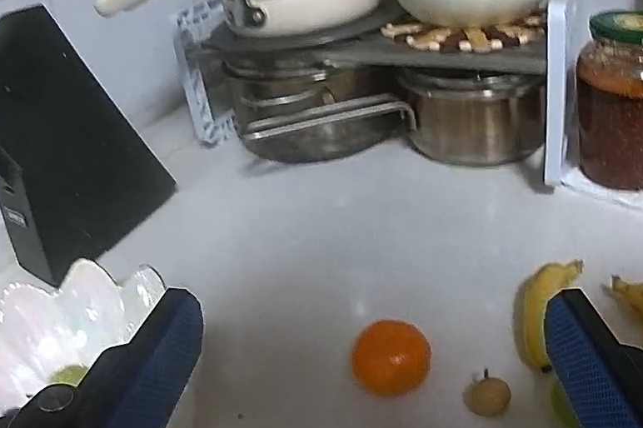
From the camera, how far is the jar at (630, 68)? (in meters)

It's roughly 0.370 meters from the lens.

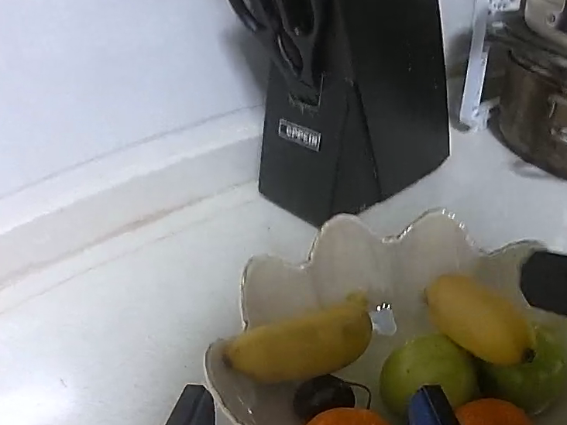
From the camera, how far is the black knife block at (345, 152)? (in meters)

It's roughly 0.328 meters from the lens.

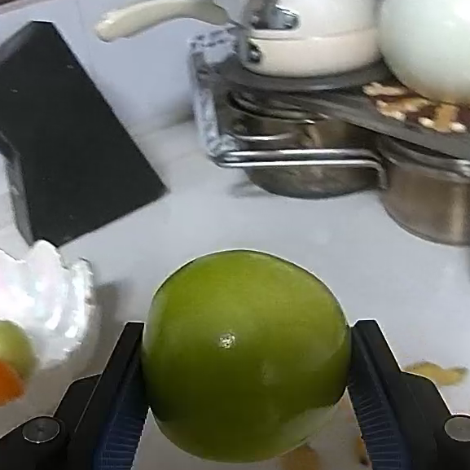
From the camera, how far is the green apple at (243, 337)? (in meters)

It's roughly 0.096 meters from the lens.

